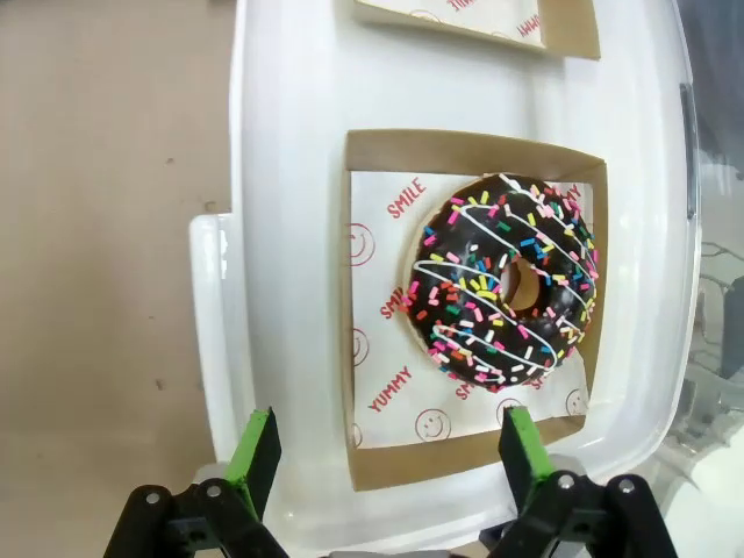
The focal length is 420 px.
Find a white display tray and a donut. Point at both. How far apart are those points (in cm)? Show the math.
White display tray: at (319, 74), depth: about 15.6 cm
Donut: at (509, 221), depth: about 15.4 cm
Offset across the image: about 9.7 cm
Depth offset = 15.6 - 15.4 = 0.2 cm
Distance = sqrt(offset across the image^2 + depth offset^2) = sqrt(9.7^2 + 0.2^2) = 9.7 cm
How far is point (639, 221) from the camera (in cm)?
22.8
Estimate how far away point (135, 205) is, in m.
0.153
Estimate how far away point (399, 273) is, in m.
0.175
